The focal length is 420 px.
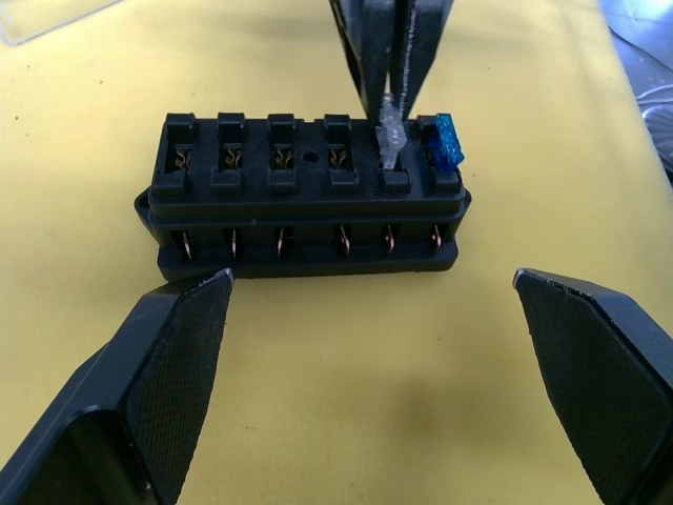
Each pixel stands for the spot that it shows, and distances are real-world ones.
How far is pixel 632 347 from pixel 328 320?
0.083 m

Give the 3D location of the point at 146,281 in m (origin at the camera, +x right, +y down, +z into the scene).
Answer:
(-0.061, 0.010, 0.135)

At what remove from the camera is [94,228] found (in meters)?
0.143

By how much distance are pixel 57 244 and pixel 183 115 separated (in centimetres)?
6.2

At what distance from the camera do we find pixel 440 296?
137 mm

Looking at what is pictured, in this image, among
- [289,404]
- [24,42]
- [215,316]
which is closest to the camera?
[215,316]

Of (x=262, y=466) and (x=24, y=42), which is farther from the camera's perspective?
(x=24, y=42)

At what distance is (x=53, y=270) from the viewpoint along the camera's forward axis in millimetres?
133

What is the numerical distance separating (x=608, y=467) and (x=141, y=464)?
74 millimetres

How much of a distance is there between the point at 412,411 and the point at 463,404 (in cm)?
1.4

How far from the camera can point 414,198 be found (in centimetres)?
11.9

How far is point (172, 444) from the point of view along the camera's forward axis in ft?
0.221

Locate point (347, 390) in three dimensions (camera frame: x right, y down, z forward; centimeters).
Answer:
(0.4, 4.0, 11.7)

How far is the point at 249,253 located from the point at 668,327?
0.133 m

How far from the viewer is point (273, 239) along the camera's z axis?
125mm

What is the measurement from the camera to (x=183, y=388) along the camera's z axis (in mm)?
71

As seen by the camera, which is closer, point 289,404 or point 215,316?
point 215,316

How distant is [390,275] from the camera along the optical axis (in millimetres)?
141

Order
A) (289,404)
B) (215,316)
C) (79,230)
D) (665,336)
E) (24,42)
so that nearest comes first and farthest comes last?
(665,336)
(215,316)
(289,404)
(79,230)
(24,42)

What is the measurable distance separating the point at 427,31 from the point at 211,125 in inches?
2.76

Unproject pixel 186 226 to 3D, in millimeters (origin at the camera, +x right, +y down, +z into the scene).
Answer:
(-42, -7, 118)

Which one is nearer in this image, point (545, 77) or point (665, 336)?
point (665, 336)

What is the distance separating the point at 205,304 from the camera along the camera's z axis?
84 millimetres
